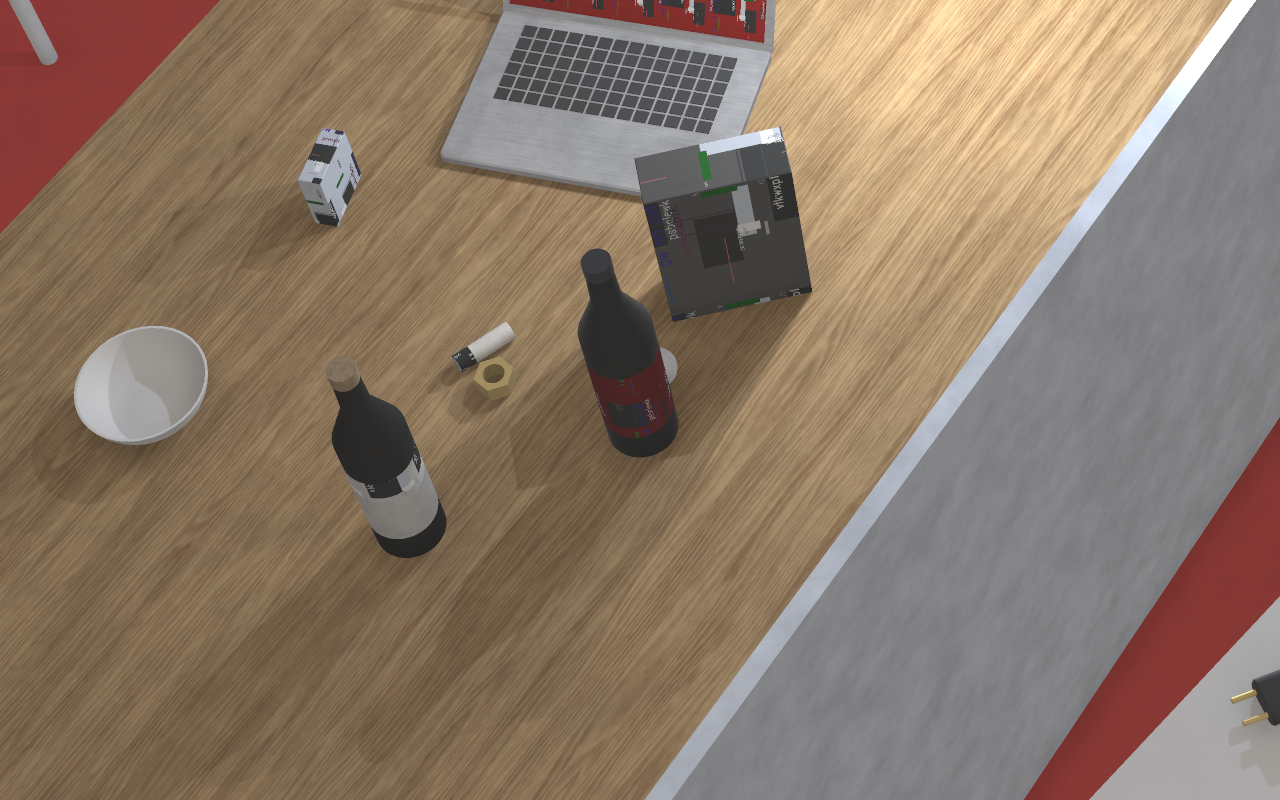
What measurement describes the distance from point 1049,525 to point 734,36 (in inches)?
26.73

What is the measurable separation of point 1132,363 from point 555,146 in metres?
0.695

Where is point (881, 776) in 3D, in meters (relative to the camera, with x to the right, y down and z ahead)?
(0.247, 0.385, 2.740)

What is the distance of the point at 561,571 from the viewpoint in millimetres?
2749

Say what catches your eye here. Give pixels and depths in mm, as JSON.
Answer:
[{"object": "battery", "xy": [483, 347], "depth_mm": 2893}, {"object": "box", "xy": [724, 223], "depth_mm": 2766}]

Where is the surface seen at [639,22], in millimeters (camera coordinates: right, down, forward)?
(-1, -438, 3106)

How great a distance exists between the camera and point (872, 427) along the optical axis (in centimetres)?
278.6

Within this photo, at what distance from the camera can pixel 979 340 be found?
282.4cm

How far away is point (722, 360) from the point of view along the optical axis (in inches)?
112.59

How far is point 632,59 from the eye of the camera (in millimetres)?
3089

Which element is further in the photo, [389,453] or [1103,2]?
[1103,2]

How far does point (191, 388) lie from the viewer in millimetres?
2936

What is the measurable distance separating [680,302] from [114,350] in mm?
628

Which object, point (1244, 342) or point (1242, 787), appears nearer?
point (1242, 787)

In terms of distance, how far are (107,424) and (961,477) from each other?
0.965 m

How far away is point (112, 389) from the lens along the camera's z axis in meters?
2.948

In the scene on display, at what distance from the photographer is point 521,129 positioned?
120.45 inches
